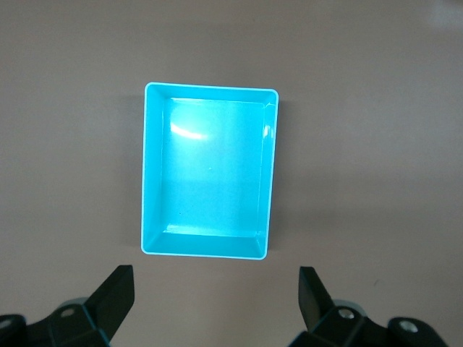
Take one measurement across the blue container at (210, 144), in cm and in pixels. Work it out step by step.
Physical span ≈ 24.5 cm
Edges: (143, 167), (272, 174)
Span in pixels = √((272 − 143)² + (174 − 167)²) = 129 px
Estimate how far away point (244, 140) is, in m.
0.61
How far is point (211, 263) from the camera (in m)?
0.64
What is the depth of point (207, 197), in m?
0.63
